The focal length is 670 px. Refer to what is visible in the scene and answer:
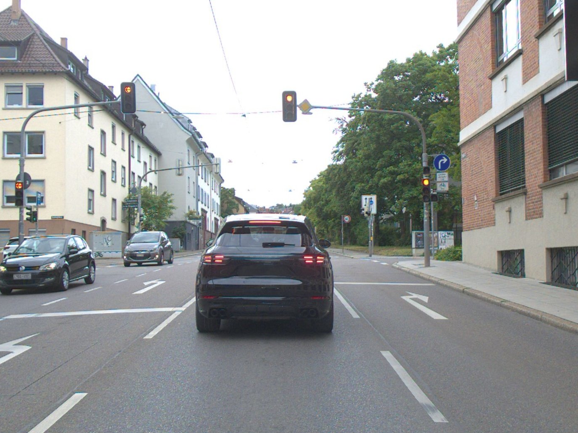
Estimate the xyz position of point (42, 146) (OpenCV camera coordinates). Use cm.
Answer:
(-1652, -447, 4559)

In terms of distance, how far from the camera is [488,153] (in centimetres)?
2160

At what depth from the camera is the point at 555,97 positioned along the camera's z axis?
16424 millimetres

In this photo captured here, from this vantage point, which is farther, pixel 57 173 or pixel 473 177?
pixel 57 173

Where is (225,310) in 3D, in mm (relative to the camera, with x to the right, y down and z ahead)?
(-836, 1197, 8980)

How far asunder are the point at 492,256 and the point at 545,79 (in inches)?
248

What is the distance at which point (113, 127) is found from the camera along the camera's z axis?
54953mm

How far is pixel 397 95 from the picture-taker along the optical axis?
153ft

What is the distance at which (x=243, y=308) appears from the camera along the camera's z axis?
8847 mm

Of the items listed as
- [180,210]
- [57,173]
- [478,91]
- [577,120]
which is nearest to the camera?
[577,120]

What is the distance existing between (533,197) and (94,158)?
121 ft

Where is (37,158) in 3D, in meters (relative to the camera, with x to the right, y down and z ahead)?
(-15.56, -3.39, 42.15)

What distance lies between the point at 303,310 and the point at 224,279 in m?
1.25

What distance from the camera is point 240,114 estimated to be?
3295 cm

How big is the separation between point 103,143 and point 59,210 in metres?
10.8

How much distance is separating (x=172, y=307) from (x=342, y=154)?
46139mm

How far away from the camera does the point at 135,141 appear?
6201cm

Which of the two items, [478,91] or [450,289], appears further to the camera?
[478,91]

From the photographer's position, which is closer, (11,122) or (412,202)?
(11,122)

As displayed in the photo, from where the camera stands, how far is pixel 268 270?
351 inches

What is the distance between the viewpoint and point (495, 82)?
20888 millimetres

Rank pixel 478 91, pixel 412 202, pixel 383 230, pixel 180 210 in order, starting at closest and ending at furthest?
pixel 478 91 → pixel 412 202 → pixel 383 230 → pixel 180 210

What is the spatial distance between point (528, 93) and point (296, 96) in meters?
8.58
